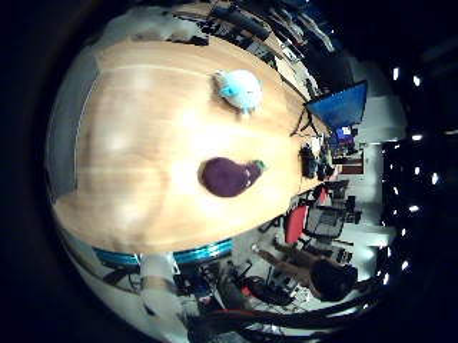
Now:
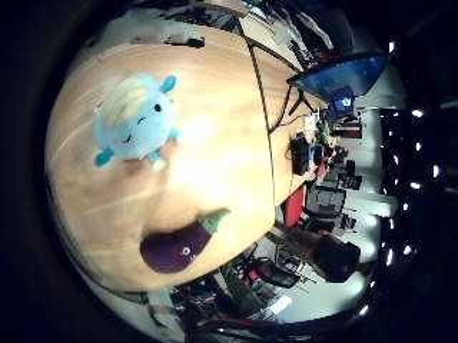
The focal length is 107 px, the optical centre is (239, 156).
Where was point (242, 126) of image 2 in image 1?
[277, 122]
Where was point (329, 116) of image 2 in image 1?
[331, 144]
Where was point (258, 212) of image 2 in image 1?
[281, 185]
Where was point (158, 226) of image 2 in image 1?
[222, 157]
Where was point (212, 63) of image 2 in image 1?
[266, 84]
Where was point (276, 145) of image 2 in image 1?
[292, 147]
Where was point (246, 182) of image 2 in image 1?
[277, 155]
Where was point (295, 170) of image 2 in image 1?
[304, 172]
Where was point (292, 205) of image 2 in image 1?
[295, 220]
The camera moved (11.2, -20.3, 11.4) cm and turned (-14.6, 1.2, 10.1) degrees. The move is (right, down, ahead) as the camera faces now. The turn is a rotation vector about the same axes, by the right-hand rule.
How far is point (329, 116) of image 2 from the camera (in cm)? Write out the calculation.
Same point in image 1: (331, 144)
Lens distortion: too large to triangulate
Depth ≈ 81.7 cm
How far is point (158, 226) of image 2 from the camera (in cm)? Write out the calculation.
Same point in image 1: (222, 157)
Lens distortion: too large to triangulate
Depth ≈ 15.9 cm
